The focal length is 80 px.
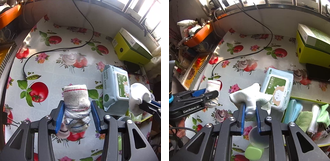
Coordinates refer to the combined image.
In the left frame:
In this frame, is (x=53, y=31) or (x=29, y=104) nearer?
(x=29, y=104)

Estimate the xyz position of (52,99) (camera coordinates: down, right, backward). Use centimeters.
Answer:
(5.8, -8.5, -21.7)

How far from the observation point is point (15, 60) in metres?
0.20

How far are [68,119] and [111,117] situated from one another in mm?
60

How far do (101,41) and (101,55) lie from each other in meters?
0.12

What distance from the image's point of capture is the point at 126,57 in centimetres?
34.5

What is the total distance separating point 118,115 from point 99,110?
181 millimetres

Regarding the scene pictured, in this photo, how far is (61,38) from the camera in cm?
32.6

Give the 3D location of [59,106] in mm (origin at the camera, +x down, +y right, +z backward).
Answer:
(36, -30, -100)

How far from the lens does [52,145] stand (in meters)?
0.16

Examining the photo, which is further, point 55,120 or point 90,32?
point 90,32

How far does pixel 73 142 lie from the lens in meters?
0.18

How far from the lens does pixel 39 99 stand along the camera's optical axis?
8.13 inches

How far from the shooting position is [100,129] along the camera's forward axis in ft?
0.21

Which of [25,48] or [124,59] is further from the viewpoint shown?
[124,59]

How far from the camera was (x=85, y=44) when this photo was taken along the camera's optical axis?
343 millimetres

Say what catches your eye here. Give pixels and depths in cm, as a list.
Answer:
- rolled cloth (76, 99): 10.5 cm
- table (55, 74): 24.9 cm
